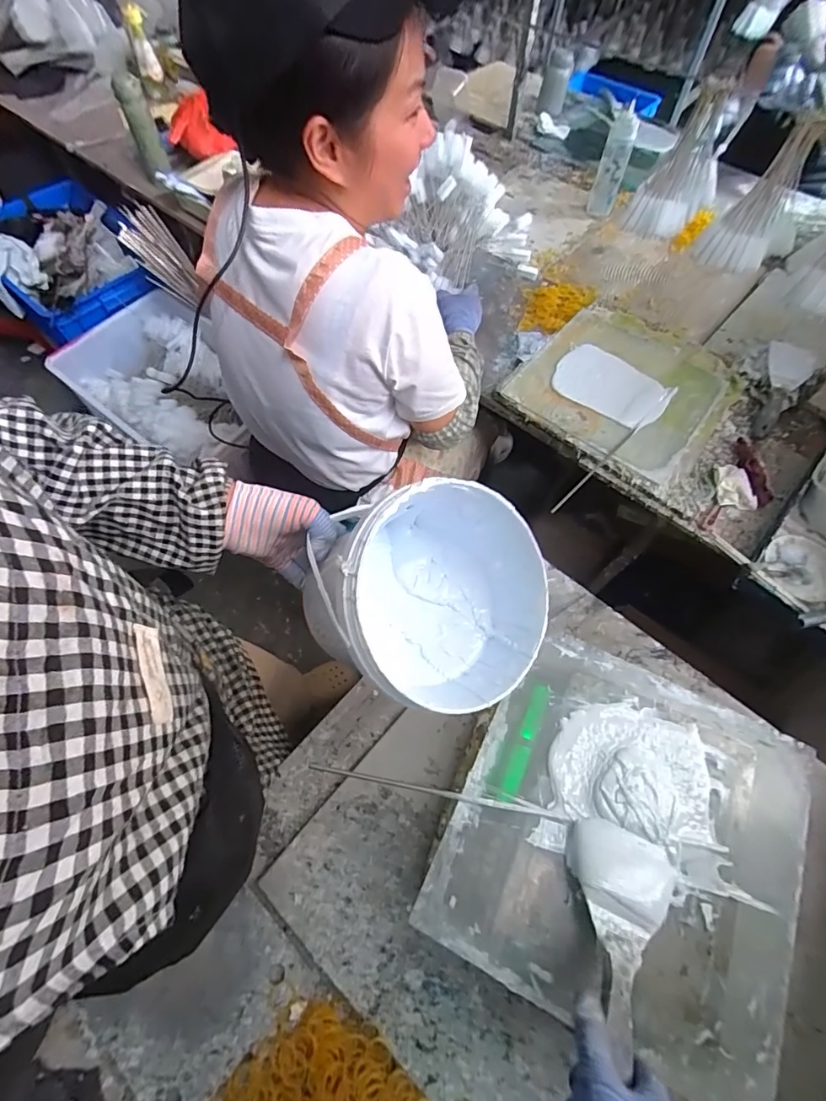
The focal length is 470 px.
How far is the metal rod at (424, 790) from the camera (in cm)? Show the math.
Edge pixels: (310, 766), (571, 820)
Real span ≈ 29.5 cm
Apparent span = √((571 - 310)² + (820 - 766)²) = 267 px
Distance from the camera = focal length × real span / apparent span = 470 × 29.5 / 267 = 51.9 cm
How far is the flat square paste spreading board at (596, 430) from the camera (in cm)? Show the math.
Edge pixels: (545, 344), (707, 441)
Real span ≈ 38.1 cm
Apparent span = √((707 - 545)² + (441 - 344)²) = 189 px
Distance from the camera = focal length × real span / apparent span = 470 × 38.1 / 189 = 94.7 cm
